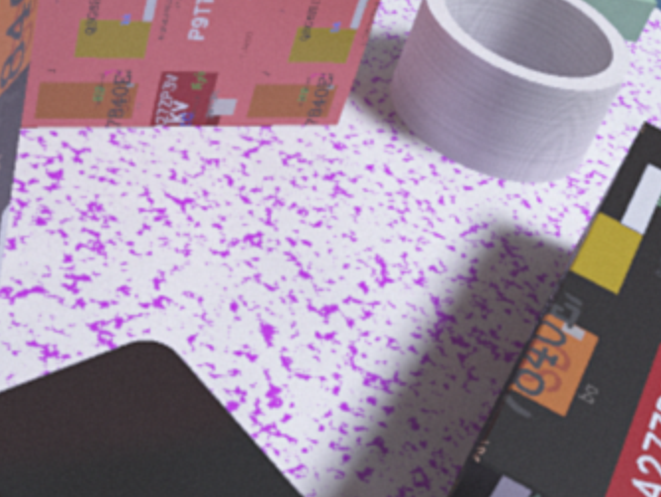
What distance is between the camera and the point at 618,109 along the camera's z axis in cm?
57.7

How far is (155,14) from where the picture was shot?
0.43 metres

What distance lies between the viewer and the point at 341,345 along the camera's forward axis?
15.83 inches

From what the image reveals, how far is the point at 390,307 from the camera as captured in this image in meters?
0.42

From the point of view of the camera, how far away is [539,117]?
19.05 inches

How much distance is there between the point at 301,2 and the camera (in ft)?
1.47

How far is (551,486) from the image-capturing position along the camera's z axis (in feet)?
0.95
